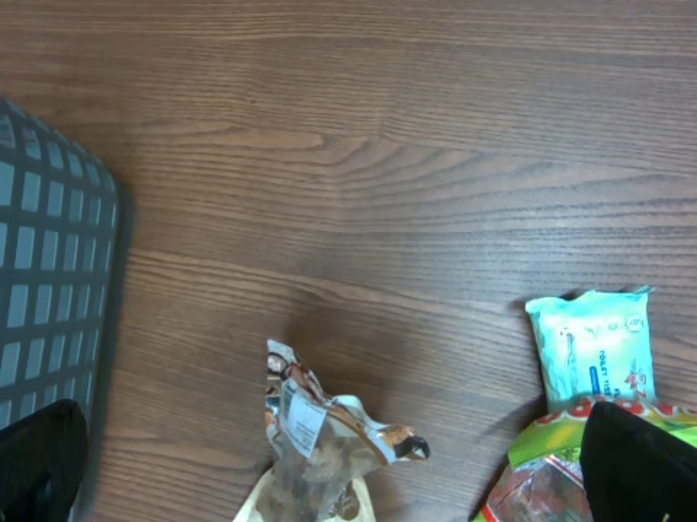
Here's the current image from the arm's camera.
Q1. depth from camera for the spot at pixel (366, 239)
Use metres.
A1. Depth: 0.392 metres.

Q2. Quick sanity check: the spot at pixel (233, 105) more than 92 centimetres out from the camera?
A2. no

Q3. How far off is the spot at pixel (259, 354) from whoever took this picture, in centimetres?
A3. 39.9 centimetres, roughly.

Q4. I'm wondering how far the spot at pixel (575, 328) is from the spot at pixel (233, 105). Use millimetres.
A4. About 330 millimetres apart.

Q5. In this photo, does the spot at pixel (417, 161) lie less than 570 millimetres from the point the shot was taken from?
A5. yes

